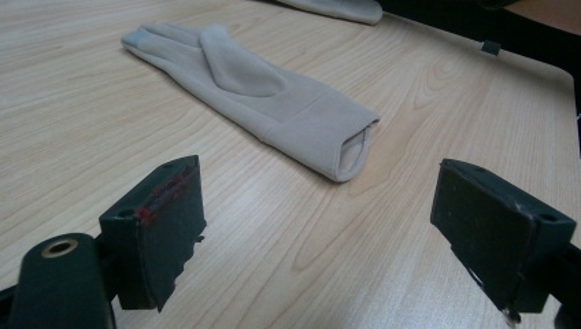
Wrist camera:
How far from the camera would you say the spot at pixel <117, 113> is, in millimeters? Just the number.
204
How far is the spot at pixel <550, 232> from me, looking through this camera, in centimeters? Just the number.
6.2
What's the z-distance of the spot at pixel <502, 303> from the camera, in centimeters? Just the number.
7.1
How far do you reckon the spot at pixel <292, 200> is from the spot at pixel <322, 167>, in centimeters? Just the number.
2.9
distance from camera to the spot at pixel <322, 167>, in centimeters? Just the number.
18.1
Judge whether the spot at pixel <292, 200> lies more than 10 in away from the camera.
No
